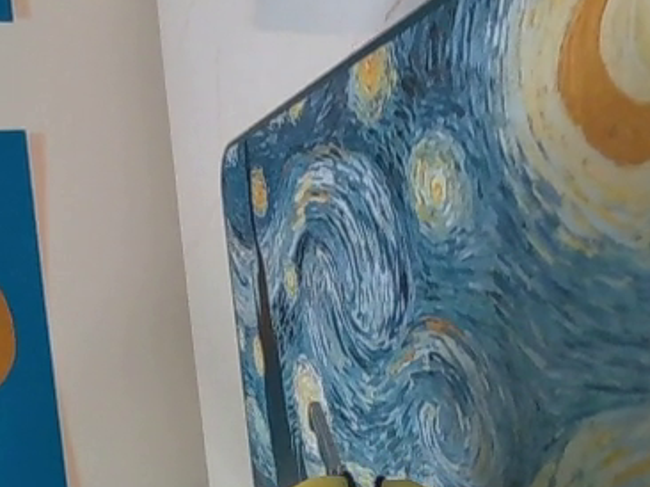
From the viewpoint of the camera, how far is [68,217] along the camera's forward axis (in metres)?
0.723

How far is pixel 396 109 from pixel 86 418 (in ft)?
2.246

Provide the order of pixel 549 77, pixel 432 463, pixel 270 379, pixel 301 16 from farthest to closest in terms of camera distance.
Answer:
pixel 301 16
pixel 270 379
pixel 432 463
pixel 549 77

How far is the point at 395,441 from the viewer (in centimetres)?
11.9

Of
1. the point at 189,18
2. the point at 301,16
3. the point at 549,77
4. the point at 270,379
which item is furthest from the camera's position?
the point at 189,18

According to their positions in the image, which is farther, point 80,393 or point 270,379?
point 80,393

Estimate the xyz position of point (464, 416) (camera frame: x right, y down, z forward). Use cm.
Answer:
(2.0, 2.5, 9.7)

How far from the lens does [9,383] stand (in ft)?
2.265

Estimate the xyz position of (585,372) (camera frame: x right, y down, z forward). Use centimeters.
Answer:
(2.8, 1.4, 7.3)

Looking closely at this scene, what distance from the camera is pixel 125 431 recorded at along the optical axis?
2.381 ft

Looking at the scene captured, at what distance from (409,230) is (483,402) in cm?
2.9

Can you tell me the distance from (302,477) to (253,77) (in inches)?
12.03

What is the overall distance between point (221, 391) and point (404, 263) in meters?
0.501

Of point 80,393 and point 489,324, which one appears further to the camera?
point 80,393

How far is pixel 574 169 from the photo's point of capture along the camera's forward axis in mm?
73

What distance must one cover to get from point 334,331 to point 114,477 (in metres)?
0.658

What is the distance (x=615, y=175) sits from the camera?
0.067m

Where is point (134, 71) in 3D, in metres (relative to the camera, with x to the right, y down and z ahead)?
(-0.202, -0.182, 0.758)

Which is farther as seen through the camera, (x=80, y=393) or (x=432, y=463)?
(x=80, y=393)

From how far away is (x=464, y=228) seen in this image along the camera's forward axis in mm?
93

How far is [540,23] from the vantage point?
0.076 metres

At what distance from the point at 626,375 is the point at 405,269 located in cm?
4.7

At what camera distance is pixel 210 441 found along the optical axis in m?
0.653
